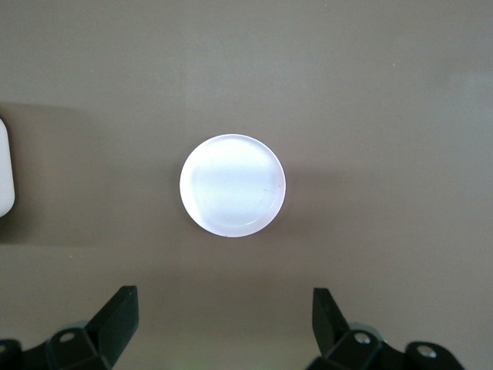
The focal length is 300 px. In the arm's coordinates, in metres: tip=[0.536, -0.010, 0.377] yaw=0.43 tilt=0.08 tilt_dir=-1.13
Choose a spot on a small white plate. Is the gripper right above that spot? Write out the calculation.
Small white plate: at (232, 180)
Spot straight below the gripper: (239, 178)
Error right in the image ≈ -0.014 m
Error up in the image ≈ -0.004 m
Image right, in the arm's axes = (cos(yaw), sin(yaw)) = (cos(0.43), sin(0.43)) = (0.909, 0.417)
Image up, in the arm's axes = (-sin(yaw), cos(yaw)) = (-0.417, 0.909)
Move = error right * image right + error up * image up = -0.014 * (0.909, 0.417) + (-0.004) * (-0.417, 0.909) = (-0.011, -0.009) m
Target = tip + move = (0.536, -0.010) + (-0.011, -0.009) = (0.525, -0.019) m
Distance to move = sqrt((-0.011)^2 + (-0.009)^2) = 0.014 m
Lined up (within 0.02 m)? 0.014 < 0.02, so yes
